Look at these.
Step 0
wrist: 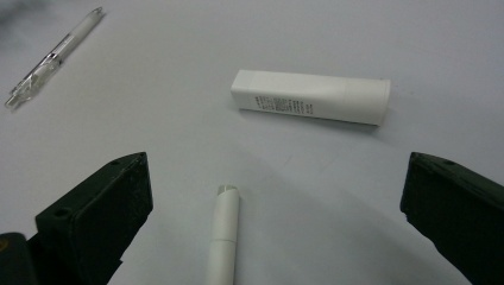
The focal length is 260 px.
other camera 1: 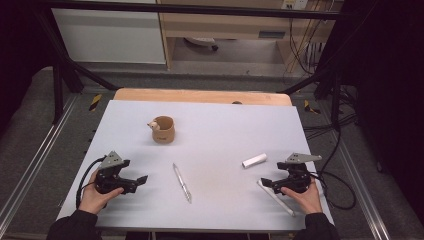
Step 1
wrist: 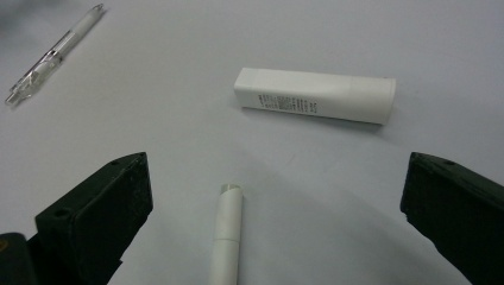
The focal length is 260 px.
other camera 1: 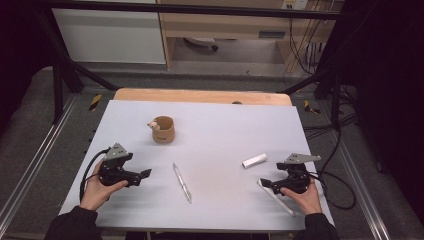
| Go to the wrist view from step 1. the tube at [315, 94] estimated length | 0.09 metres |
